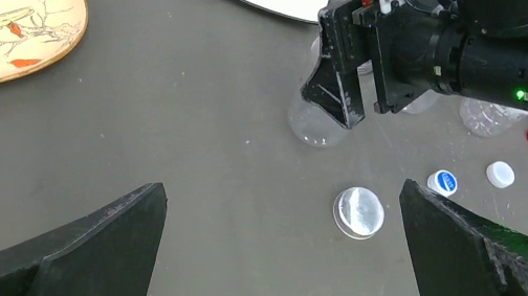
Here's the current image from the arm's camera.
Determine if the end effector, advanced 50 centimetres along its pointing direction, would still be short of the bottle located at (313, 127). No.
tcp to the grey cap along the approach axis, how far Roughly 13.9 centimetres.
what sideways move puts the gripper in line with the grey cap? Right 8.1 centimetres.
